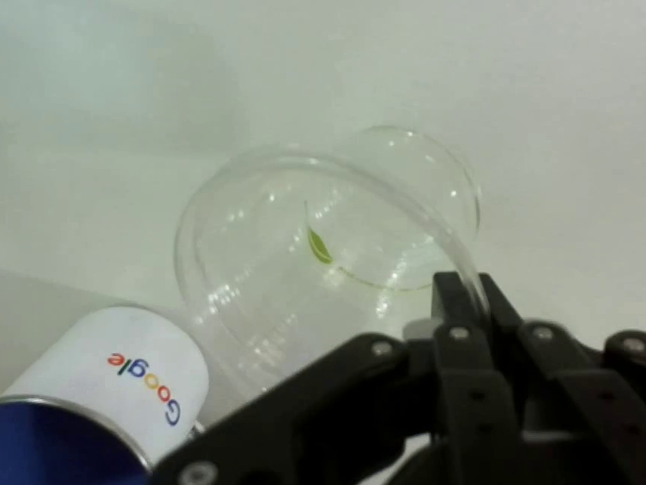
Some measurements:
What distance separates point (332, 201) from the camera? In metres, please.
0.271 m
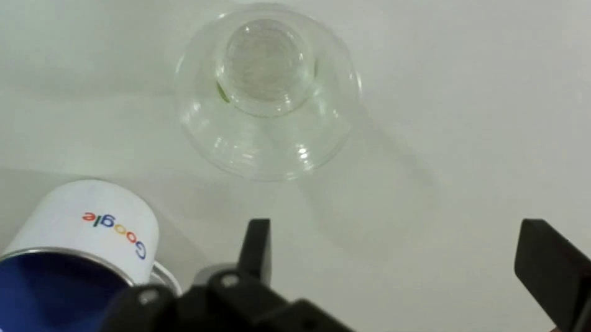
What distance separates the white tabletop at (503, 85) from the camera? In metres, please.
0.323 m
